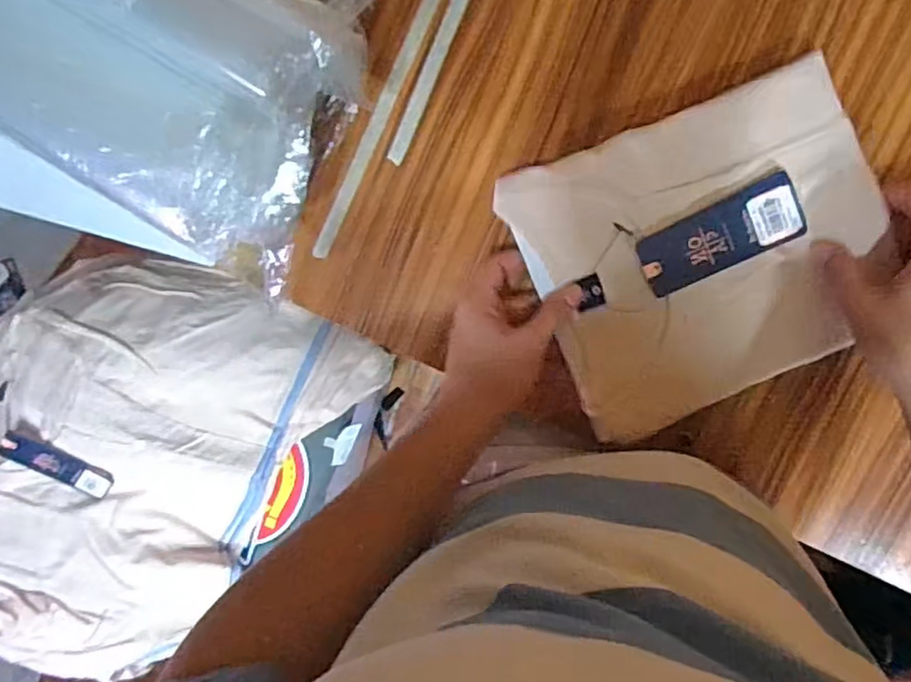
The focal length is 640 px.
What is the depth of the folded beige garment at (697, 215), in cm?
47.6
